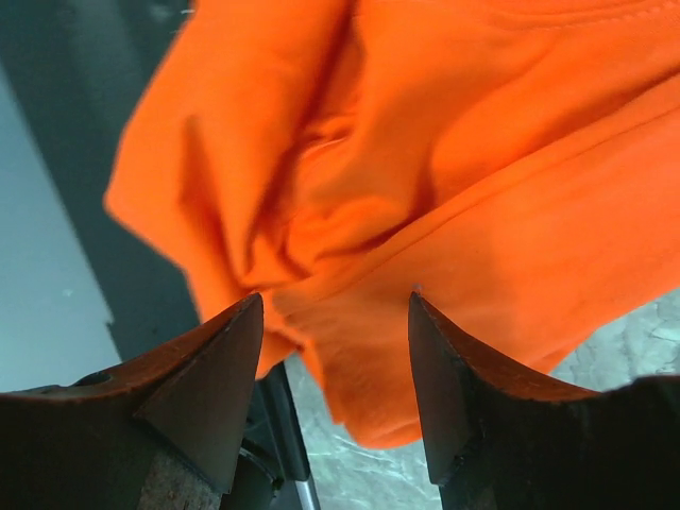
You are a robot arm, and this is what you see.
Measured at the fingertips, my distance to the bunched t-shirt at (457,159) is 6.5 centimetres.
